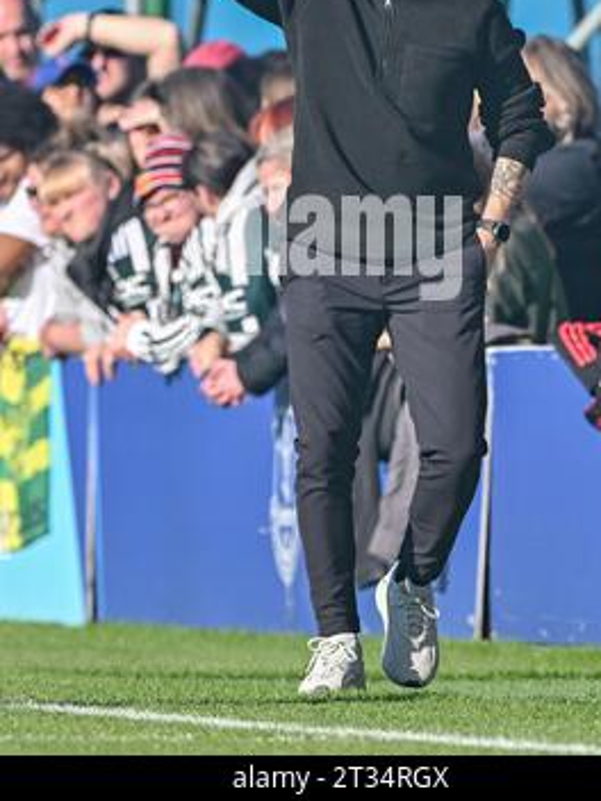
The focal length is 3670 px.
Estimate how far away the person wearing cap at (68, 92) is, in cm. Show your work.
Endpoints: (78, 48), (78, 136)
Real size ~ 37.2 cm
Size in pixels = 136 - 48 = 88 px
Depth = focal length * real size / size in pixels = 3670 * 37.2 / 88 = 1551.4 cm
